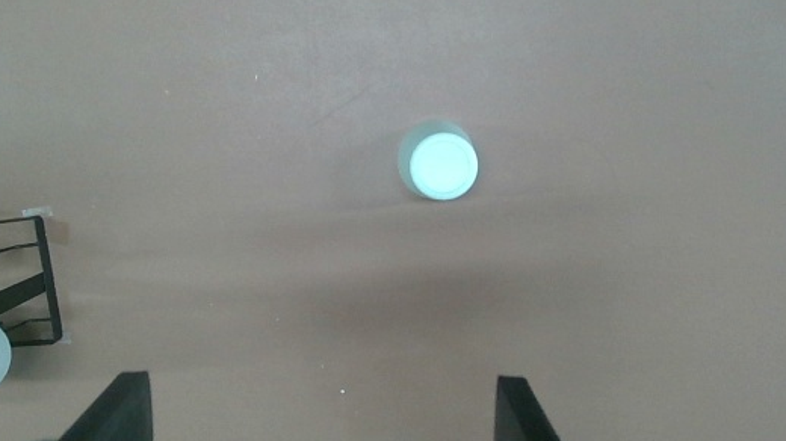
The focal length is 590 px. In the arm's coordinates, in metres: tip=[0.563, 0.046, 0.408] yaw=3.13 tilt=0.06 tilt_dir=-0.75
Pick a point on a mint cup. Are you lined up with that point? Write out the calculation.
Mint cup: at (440, 162)
Spot straight below the gripper: (371, 206)
Offset right in the picture ≈ 0.059 m
Offset up in the picture ≈ 0.047 m
Picture right, in the arm's axes = (cos(yaw), sin(yaw)) = (cos(3.13), sin(3.13)) = (-1.000, 0.012)
Picture up, in the arm's axes = (-sin(yaw), cos(yaw)) = (-0.012, -1.000)
Move = offset right × picture right + offset up × picture up = 0.059 × (-1.000, 0.012) + 0.047 × (-0.012, -1.000) = (-0.060, -0.046) m
Goal = tip + move = (0.563, 0.046) + (-0.060, -0.046) = (0.503, 0.000) m
Distance to move = √((-0.060)² + (-0.046)²) = 0.076 m
Lined up (within 0.02 m)? 0.076 ≥ 0.02, so no
